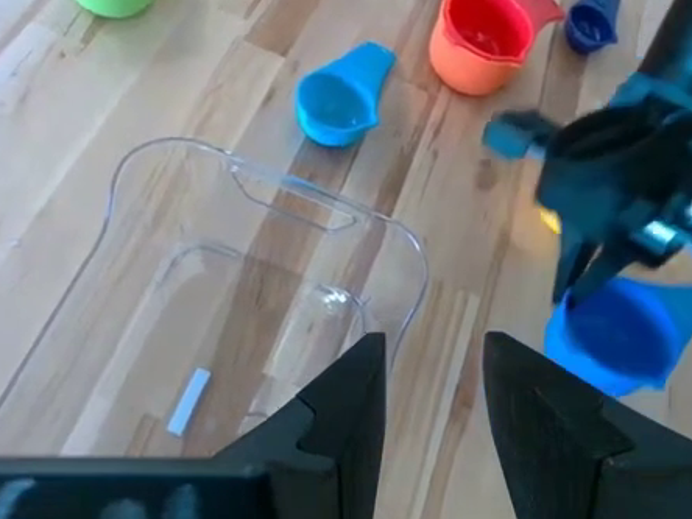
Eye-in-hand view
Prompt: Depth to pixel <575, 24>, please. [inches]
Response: Approximately 19.8 inches

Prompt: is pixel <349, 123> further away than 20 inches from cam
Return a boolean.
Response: False

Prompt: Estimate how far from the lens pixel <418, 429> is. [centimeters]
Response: Approximately 34.7 centimeters

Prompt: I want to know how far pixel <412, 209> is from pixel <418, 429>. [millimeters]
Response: Approximately 170 millimeters

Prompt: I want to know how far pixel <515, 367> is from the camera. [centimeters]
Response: Approximately 8.5 centimeters

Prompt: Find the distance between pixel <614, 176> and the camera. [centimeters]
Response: Approximately 20.3 centimeters

